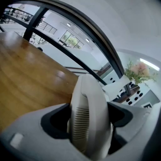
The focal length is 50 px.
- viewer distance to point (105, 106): 3.0in.
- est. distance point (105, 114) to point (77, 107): 2.1in.
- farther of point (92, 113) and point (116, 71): Point (116, 71).
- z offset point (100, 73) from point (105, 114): 80.2in.
